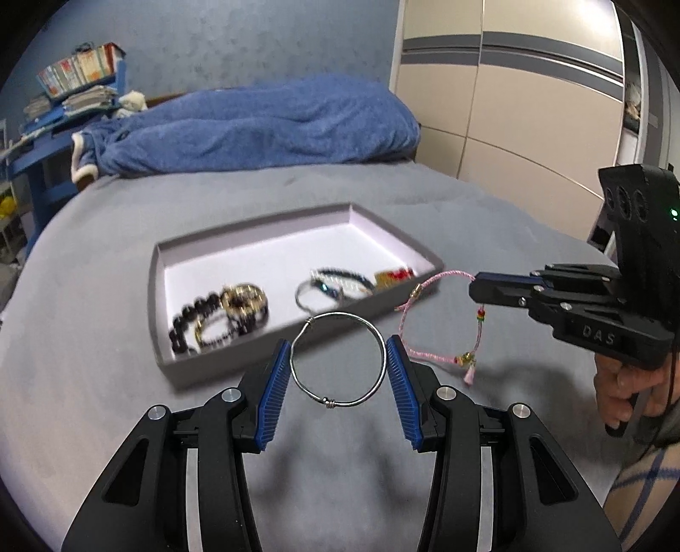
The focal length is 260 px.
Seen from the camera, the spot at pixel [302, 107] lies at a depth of 89.0 cm.
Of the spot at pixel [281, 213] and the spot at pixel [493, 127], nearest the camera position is the spot at pixel [281, 213].
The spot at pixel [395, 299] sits 24.7 cm from the camera.
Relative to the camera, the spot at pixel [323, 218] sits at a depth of 38.0 cm.
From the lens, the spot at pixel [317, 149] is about 87.5 cm away.
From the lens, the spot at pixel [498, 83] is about 93.0 cm away.
